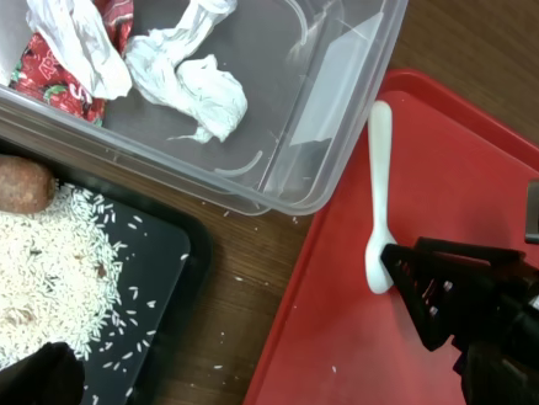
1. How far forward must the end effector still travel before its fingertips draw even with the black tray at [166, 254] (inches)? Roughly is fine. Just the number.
7
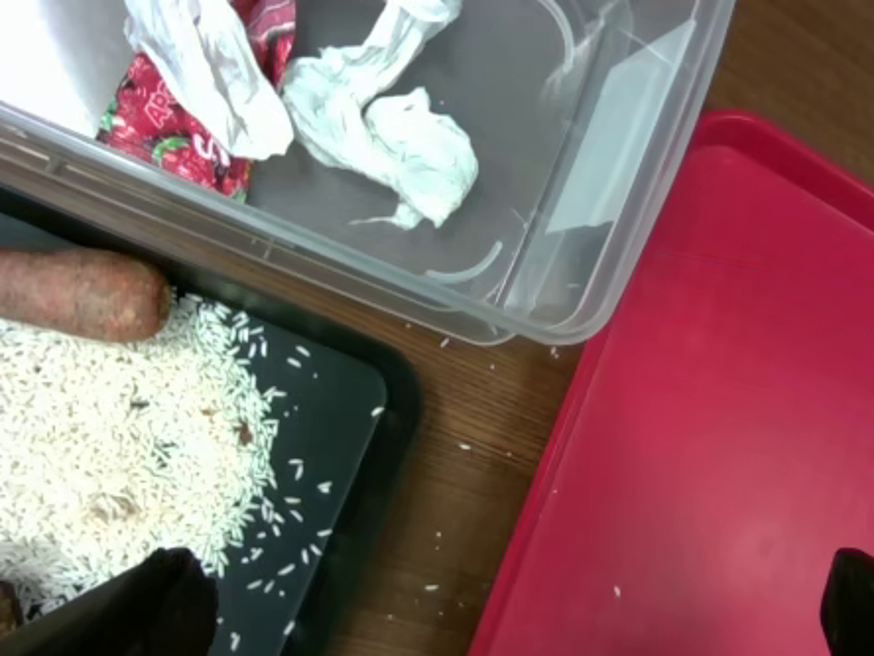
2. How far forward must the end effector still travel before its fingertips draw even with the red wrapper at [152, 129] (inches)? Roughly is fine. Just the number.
7
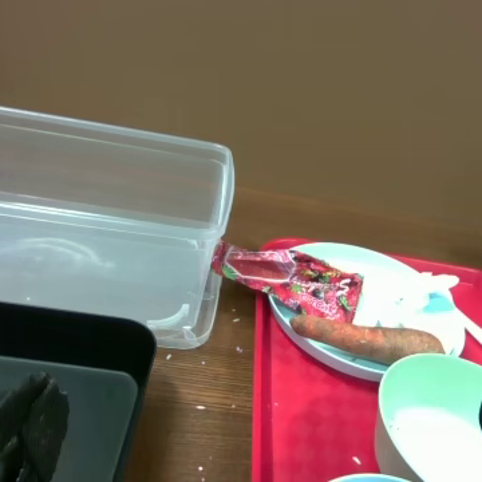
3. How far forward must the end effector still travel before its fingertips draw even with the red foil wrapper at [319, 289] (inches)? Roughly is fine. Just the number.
10
